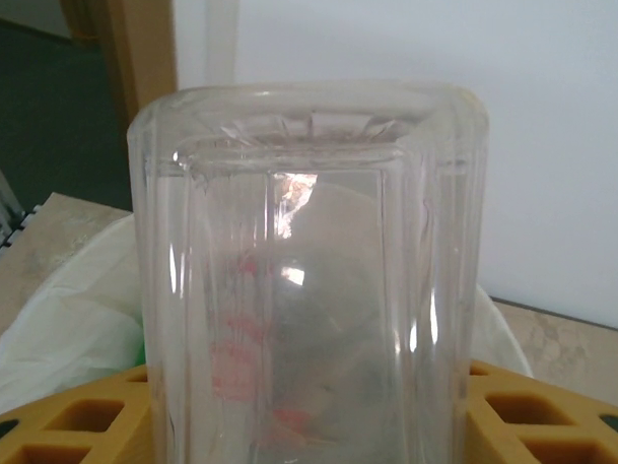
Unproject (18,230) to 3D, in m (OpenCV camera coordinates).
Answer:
(-0.407, -0.001, 0.540)

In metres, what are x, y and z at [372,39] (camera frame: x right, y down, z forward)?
(0.059, -0.178, 0.363)

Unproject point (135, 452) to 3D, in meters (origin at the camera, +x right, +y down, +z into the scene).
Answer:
(-0.029, 0.036, 0.065)

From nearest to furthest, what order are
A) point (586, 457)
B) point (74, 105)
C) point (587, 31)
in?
point (586, 457) < point (587, 31) < point (74, 105)

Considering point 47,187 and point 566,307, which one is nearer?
point 566,307

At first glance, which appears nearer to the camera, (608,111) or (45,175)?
(608,111)

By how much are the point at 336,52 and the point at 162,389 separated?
368 mm

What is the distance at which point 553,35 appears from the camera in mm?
333

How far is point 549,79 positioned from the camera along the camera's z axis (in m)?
0.362

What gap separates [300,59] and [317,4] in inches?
2.15

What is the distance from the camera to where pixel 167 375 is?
0.079 metres

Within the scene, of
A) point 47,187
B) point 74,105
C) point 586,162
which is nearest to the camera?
point 586,162

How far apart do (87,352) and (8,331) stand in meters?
0.035

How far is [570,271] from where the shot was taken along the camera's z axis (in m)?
0.557

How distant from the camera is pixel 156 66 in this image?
42.0 cm

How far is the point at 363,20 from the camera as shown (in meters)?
0.352

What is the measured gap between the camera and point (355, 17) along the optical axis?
350 millimetres

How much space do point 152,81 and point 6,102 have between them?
1.687 m

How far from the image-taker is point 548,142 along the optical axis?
411 mm

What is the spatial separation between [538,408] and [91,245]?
210 mm

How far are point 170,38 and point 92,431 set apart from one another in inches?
16.19

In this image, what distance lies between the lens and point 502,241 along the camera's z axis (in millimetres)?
534

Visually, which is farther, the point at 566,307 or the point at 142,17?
the point at 566,307
